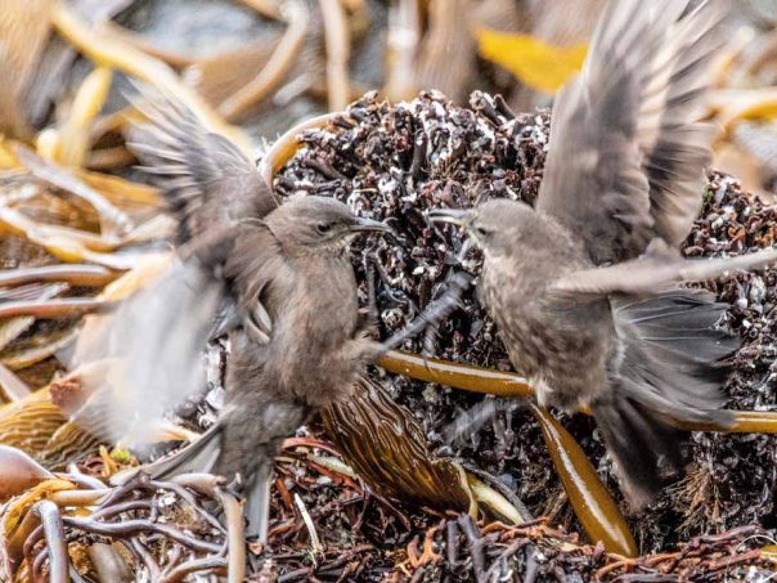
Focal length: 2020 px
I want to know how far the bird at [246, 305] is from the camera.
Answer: Looks like 87.1 cm.
